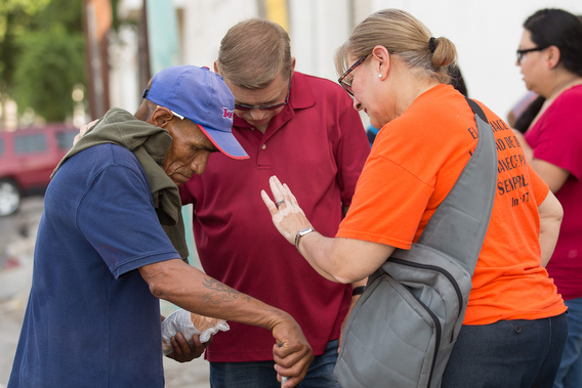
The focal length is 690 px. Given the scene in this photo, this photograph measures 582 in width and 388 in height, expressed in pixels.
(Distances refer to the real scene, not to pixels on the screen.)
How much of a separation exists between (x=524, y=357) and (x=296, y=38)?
647cm

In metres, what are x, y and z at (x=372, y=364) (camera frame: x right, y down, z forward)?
(0.22, 0.46, 1.81)

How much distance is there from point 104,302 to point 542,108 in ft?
7.47

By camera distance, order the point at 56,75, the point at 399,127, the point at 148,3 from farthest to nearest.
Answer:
the point at 56,75 > the point at 148,3 > the point at 399,127

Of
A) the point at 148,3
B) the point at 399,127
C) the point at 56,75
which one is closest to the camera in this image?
the point at 399,127

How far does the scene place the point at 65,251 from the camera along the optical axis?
1810mm

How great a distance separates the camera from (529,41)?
10.1ft

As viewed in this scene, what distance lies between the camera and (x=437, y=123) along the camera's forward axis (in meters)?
1.75

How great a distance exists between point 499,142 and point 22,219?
15516 millimetres

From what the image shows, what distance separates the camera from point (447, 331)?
5.64ft

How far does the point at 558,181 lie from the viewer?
2.77m

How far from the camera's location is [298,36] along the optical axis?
787 centimetres

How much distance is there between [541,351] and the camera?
1.86 meters

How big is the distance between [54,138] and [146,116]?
16824mm

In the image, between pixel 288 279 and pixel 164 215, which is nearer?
pixel 164 215

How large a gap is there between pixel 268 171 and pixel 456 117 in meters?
0.83

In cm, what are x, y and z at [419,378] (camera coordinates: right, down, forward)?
(33, 47, 173)

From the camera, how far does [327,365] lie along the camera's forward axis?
2439 millimetres

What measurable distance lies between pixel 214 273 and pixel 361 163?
68cm

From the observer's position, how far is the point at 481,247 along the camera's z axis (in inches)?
69.2

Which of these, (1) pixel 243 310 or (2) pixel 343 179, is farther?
(2) pixel 343 179

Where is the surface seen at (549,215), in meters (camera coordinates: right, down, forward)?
(0.85, 0.07, 2.23)

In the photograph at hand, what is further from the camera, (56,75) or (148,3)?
(56,75)
